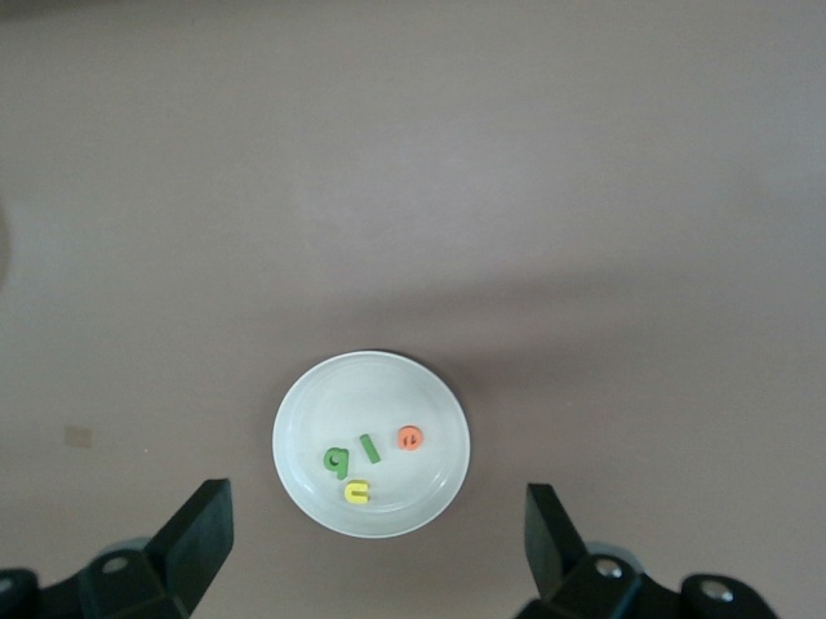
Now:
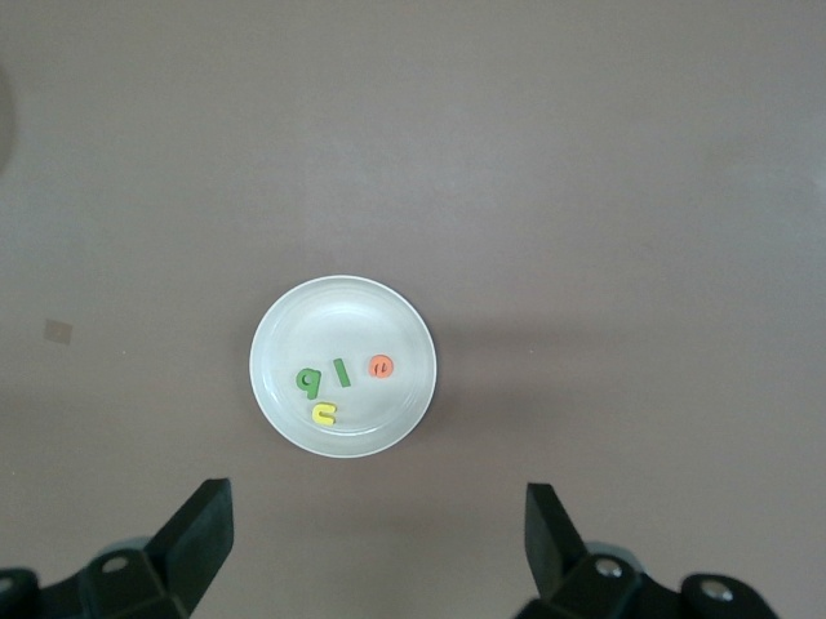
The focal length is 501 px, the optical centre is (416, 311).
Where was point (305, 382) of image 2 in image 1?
[333, 462]
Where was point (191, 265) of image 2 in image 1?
[201, 355]
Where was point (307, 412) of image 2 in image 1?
[339, 492]
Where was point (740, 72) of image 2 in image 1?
[766, 76]
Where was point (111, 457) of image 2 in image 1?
hidden
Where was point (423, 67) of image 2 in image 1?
[416, 119]
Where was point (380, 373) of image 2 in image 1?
[409, 445]
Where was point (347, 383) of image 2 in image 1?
[377, 458]
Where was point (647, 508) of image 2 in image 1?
[713, 555]
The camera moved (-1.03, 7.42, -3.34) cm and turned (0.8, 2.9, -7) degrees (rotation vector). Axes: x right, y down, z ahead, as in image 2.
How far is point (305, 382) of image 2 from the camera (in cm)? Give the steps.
Match in image 1: (333, 462)
Lens distortion: small
With the camera's turn undone = (333, 462) rotated by (-0.8, -2.9, 7) degrees = (288, 458)
Parallax in y = 458 - 382 = 76 px
Pixels from centre = 458 - 311 = 147 px
Depth = (focal length * move down - pixels from centre * move ahead) / parallax = (501 * 7.42 - 147 * (-3.34)) / 76 = (3717.42 - (-490.98)) / 76 = 4208.4 / 76 = 55.4 cm
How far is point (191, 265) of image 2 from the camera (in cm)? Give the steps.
Match in image 1: (201, 355)
Lens distortion: small
With the camera's turn undone = (201, 355) rotated by (-0.8, -2.9, 7) degrees = (166, 334)
Parallax in y = 334 - 265 = 69 px
Pixels from centre = 334 - 311 = 23 px
Depth = (focal length * move down - pixels from centre * move ahead) / parallax = (501 * 7.42 - 23 * (-3.34)) / 69 = (3717.42 - (-76.82)) / 69 = 3794.24 / 69 = 55.0 cm
